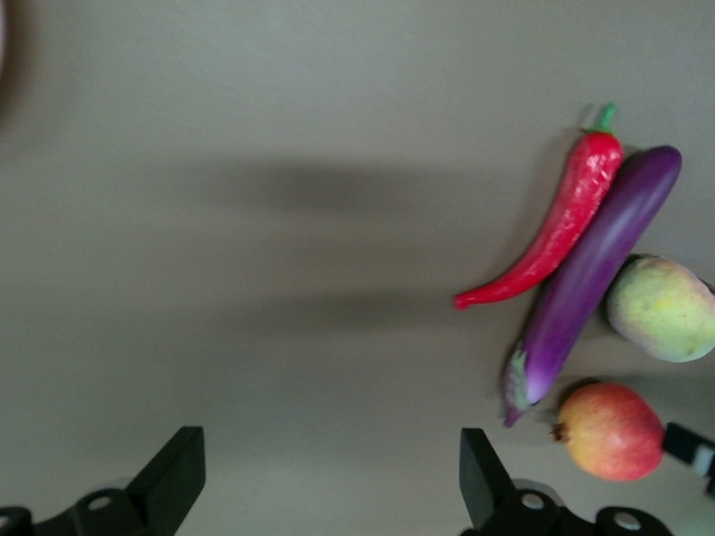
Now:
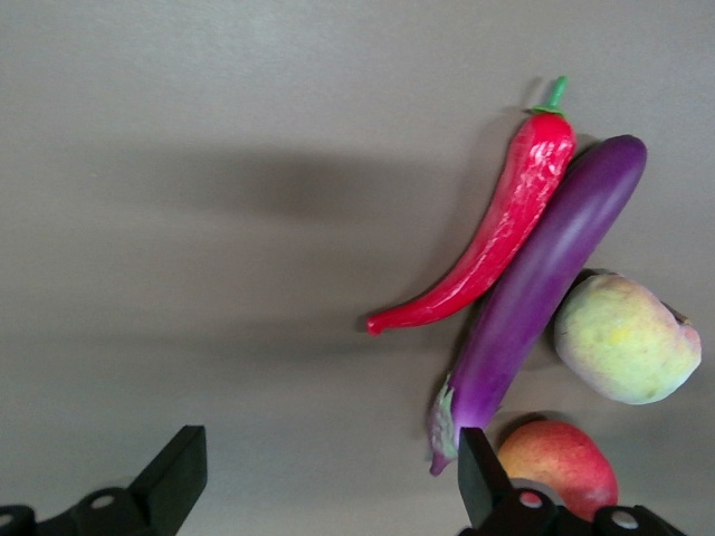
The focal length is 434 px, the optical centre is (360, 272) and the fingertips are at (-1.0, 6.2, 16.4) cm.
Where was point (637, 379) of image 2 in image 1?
[678, 339]
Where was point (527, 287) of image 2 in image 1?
[585, 268]
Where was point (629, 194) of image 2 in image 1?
[667, 193]
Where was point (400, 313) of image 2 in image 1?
[481, 292]
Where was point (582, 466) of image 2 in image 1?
[634, 415]
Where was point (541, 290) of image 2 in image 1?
[596, 271]
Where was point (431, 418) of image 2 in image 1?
[505, 378]
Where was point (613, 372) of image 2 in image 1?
[658, 334]
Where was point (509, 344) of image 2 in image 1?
[571, 315]
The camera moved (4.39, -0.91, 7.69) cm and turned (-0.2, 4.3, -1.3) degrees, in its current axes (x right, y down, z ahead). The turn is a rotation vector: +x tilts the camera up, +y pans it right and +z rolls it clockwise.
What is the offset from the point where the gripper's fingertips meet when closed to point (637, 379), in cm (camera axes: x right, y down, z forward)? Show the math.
In image 1: (678, 339)
Lens distortion: small
With the camera's turn undone = (678, 339) rotated by (0.2, -4.3, 1.3) degrees = (629, 341)
Shift in y = 341 − 379 = -38 px
Pixels from centre = 341 − 272 = 69 px
Depth = (focal length × move down − pixels from centre × move ahead) ÷ shift = (434 × (-0.91) − 69 × 7.69) ÷ (-38) = (-394.94 − 530.61) ÷ (-38) = -925.55 ÷ (-38) = 24.4 cm
Right of the camera = (x − centre x) × depth ÷ focal length = (637 − 360) × 24.4 ÷ 434 = 15.6 cm
Down from the camera = (y − centre y) × depth ÷ focal length = (379 − 272) × 24.4 ÷ 434 = 6.0 cm
From the fingertips = (right, down, depth) − fingertips = (15.6, 6.0, 24.4) − (-1.0, 6.2, 16.4) = (16.6, -0.2, 8.0) cm
If I closed now, would that point be between the fingertips? no
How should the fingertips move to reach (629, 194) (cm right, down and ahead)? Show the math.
In image 1: (667, 193)
Lens distortion: small
With the camera's turn undone = (667, 193) rotated by (0.2, -4.3, 1.3) degrees = (622, 202)
Shift in y = 202 − 194 = 8 px, too small to triangulate
Depth by eye ≈ 22.9 cm
Right of the camera = (x − centre x) × depth ÷ focal length = (629 − 360) × 22.9 ÷ 434 = 14.2 cm
Down from the camera = (y − centre y) × depth ÷ focal length = (194 − 272) × 22.9 ÷ 434 = -4.1 cm
From the fingertips = (right, down, depth) − fingertips = (14.2, -4.1, 22.9) − (-1.0, 6.2, 16.4) = (15.2, -10.3, 6.5) cm
If I closed now, would that point be between the fingertips? no
